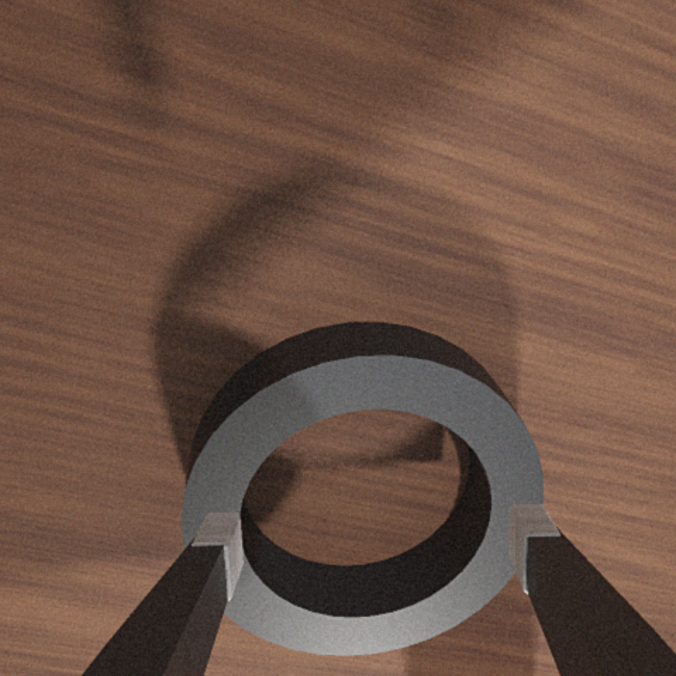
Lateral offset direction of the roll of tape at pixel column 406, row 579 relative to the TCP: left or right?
right
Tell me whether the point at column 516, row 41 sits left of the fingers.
no
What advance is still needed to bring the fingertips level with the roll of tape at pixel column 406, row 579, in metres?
0.058
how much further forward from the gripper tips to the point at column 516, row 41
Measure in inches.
1.4
